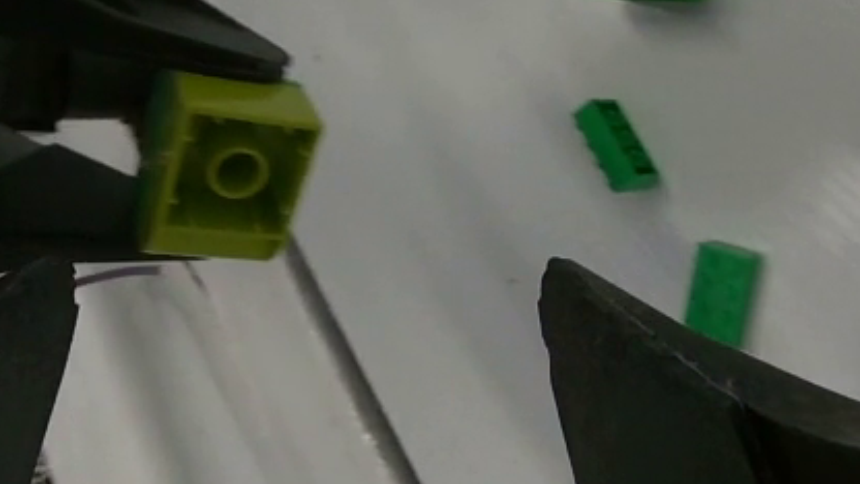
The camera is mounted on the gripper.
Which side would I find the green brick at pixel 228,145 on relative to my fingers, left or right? left
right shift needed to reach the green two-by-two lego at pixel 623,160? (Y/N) Y
